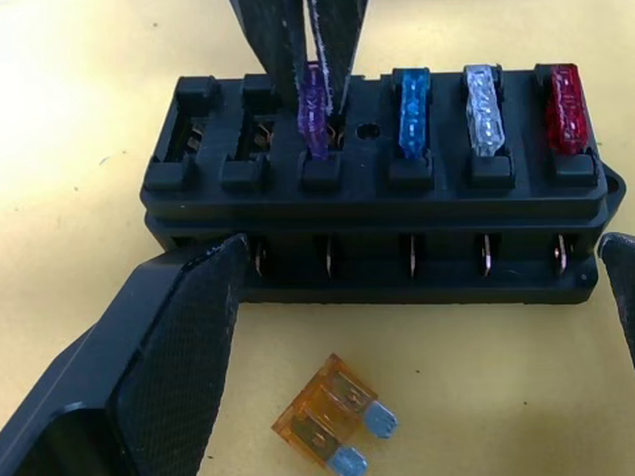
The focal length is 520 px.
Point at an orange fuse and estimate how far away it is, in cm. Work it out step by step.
Pixel: (332, 421)
Edges: (312, 457), (370, 388)
Size in the image = sqrt((370 - 312)**2 + (457 - 388)**2) = 90 px
Actual size ~ 1.7 cm
Depth = focal length * actual size / size in the image = 520 * 1.7 / 90 = 9.8 cm
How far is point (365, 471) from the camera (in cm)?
9.8
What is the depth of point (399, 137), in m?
0.096
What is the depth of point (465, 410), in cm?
10.3
